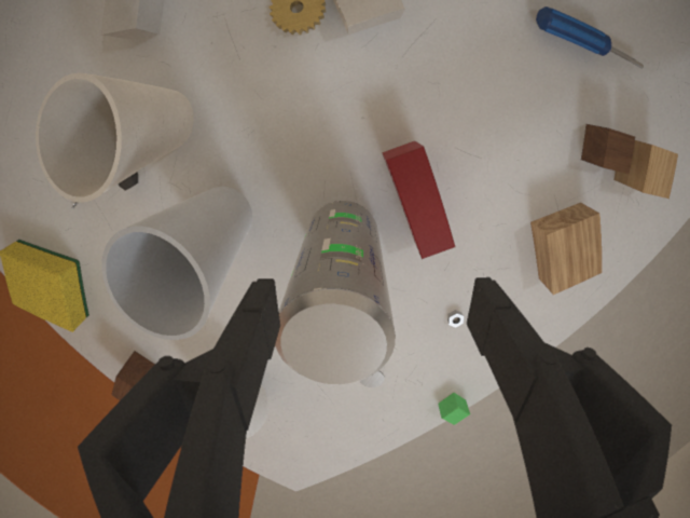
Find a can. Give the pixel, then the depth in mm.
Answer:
[337,300], 131 mm

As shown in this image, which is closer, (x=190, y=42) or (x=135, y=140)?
(x=135, y=140)

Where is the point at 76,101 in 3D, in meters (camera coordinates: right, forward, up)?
(-0.159, 0.142, 0.093)

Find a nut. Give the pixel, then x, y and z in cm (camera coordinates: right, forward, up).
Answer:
(457, 321), at (10.1, 29.1, -5.6)

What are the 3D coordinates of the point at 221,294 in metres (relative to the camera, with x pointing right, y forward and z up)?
(-0.110, 0.289, -0.031)

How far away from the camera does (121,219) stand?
25.9 centimetres

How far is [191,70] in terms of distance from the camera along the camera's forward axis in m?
0.207

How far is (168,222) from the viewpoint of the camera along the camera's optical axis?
151mm

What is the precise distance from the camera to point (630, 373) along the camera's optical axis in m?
1.364

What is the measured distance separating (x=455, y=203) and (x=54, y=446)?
24.05 inches

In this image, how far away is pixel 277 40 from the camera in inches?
7.85

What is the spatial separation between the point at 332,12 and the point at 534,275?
10.56 inches

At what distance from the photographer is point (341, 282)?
138 millimetres

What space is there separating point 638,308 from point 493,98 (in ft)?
5.361

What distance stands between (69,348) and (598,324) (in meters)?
1.793

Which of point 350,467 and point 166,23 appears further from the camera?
point 350,467

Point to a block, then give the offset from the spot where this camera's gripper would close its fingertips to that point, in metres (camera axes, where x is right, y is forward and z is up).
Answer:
[419,198], offset (0.036, 0.083, 0.056)

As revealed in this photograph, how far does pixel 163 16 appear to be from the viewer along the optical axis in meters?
0.187

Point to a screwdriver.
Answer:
(578, 33)

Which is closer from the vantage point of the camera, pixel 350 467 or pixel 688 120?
pixel 688 120

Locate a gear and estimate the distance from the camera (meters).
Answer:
(297, 19), 0.185 meters

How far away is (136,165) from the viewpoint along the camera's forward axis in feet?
0.528

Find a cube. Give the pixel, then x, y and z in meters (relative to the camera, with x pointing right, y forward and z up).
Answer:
[454, 408], at (0.114, 0.318, -0.155)
